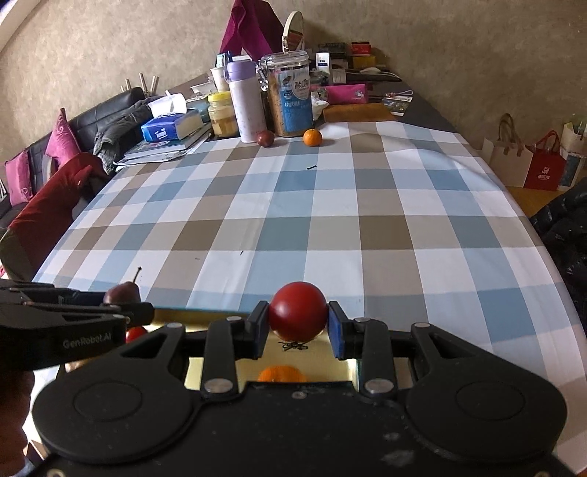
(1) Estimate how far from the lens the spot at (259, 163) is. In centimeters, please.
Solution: It's about 51.1 centimeters away.
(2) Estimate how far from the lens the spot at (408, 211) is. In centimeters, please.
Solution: Approximately 35.9 centimeters.
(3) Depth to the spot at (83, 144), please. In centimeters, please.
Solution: I'd say 158.7 centimeters.
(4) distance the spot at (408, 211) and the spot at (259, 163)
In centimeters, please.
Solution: It's about 29.5 centimeters.
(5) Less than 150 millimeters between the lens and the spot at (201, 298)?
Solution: No.
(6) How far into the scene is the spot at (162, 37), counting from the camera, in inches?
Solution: 50.5 inches from the camera.
